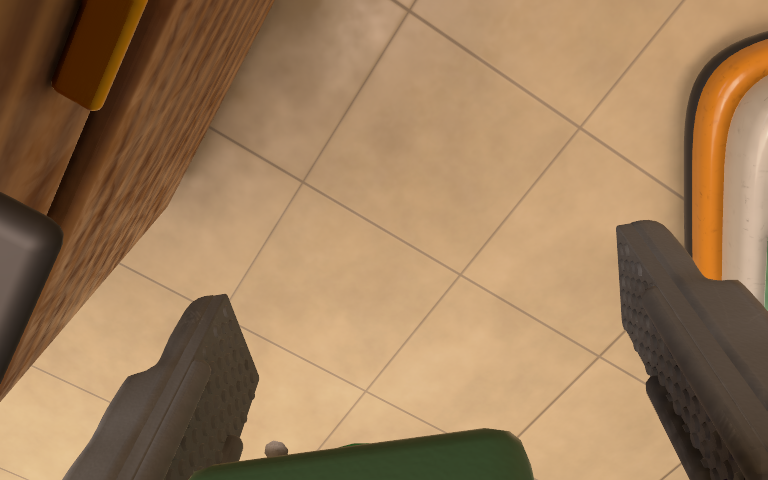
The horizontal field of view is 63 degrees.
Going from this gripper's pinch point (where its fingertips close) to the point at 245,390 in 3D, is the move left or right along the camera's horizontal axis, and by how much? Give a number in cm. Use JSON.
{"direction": "left", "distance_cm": 4.5}

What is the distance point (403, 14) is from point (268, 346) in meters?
0.673

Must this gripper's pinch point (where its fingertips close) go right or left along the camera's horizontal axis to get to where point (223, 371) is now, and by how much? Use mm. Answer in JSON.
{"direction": "left", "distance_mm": 48}

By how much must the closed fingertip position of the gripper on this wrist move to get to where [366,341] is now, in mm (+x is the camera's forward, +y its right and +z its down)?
(1060, -44, 181)

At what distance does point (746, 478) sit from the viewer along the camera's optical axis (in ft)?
0.275

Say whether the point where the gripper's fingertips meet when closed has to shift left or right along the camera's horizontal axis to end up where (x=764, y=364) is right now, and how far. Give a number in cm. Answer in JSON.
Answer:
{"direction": "right", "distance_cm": 4.8}

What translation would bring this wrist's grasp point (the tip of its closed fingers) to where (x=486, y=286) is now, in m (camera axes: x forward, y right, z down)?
(0.993, 0.179, 0.069)

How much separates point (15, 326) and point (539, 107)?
3.238 feet

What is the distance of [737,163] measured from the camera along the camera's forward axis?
826 millimetres

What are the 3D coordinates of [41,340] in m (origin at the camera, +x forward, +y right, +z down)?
(0.632, -0.347, 0.102)

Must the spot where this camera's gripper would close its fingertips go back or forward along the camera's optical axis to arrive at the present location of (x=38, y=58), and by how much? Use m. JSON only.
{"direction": "forward", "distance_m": 0.113}

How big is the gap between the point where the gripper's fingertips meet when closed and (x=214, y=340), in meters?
0.051

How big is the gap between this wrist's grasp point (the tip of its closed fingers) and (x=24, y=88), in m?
0.220

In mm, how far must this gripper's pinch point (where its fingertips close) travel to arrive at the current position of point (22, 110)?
228

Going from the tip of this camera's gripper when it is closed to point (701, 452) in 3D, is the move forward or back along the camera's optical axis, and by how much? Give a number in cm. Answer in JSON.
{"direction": "back", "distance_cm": 4.9}

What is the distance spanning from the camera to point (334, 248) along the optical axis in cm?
112.6

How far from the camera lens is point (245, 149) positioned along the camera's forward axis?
41.24 inches

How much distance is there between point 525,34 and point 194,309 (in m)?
0.899

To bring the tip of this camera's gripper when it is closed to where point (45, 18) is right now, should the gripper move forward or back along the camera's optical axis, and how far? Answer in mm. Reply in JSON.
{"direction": "forward", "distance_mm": 99}

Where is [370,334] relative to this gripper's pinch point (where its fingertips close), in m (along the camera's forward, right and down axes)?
(1.052, -0.036, 0.166)
